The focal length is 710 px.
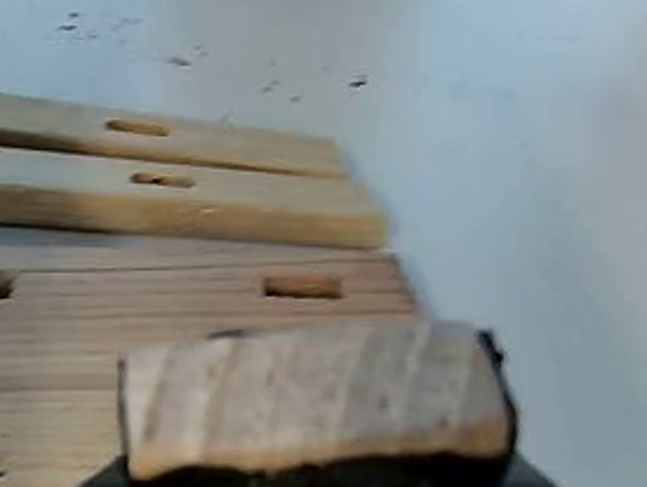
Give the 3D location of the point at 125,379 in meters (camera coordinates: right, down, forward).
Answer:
(-0.020, 0.013, 0.070)

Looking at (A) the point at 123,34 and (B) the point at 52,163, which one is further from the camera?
(A) the point at 123,34

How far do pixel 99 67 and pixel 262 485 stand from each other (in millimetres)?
426

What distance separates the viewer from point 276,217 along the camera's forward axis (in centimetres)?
35.4

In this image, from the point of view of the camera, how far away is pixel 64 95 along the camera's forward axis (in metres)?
0.424

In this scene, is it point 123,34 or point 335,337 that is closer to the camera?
point 335,337

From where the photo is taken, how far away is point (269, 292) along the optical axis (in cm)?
31.4

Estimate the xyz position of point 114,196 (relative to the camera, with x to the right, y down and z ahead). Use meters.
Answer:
(-0.093, -0.019, 0.335)

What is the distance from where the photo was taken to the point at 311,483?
0.065 metres

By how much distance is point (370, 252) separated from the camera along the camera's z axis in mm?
338

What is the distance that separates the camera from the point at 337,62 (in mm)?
515

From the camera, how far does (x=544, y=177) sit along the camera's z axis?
455 millimetres

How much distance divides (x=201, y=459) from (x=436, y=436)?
2.2cm

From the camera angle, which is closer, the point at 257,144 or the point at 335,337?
the point at 335,337

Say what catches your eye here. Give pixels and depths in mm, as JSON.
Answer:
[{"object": "crossbar", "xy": [314, 403], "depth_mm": 67}]

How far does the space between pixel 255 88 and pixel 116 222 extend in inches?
6.47

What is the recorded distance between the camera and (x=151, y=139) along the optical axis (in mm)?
371
